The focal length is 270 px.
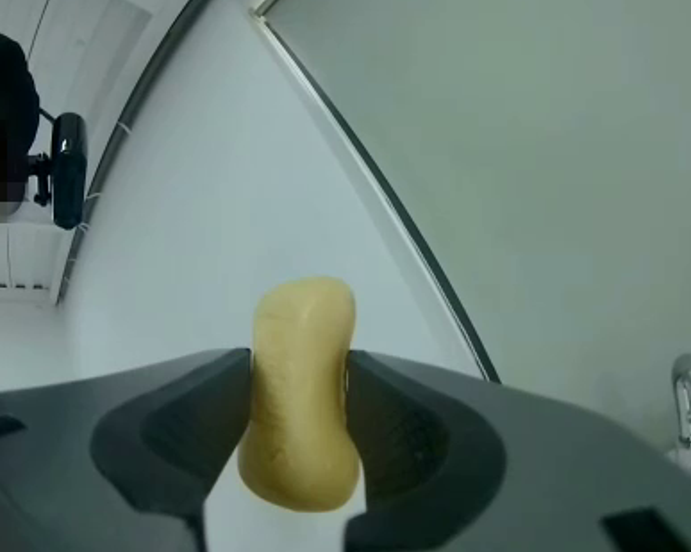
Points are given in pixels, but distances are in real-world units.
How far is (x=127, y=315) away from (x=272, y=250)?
101.2 cm

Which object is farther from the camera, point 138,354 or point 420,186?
point 138,354

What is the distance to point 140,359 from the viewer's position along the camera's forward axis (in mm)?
984

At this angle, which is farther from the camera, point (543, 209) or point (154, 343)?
point (154, 343)

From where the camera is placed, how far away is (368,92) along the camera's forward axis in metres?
0.62

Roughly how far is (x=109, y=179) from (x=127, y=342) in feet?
3.48

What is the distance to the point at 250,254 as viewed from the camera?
2.005 ft

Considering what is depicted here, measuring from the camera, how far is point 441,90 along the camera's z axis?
53.3 cm

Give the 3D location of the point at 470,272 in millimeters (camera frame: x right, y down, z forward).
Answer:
(263, -2, 558)

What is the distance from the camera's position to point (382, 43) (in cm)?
58.0

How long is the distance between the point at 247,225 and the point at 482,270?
0.54m

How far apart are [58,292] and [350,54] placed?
150.89 inches

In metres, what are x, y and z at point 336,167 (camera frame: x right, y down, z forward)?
(-0.014, -0.208, 0.488)

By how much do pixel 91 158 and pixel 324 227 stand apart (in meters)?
1.72

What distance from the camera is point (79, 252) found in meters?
1.75

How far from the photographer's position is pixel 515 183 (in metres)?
0.49

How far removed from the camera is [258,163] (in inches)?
23.35

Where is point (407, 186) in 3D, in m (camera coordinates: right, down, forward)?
(0.149, -0.203, 0.602)

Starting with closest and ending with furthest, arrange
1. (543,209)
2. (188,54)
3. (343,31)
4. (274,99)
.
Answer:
(543,209) → (274,99) → (343,31) → (188,54)

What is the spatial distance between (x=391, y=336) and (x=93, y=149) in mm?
1869

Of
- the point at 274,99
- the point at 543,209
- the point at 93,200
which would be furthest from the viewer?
the point at 93,200

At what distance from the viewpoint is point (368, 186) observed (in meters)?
0.58

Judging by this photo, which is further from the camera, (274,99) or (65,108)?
(65,108)
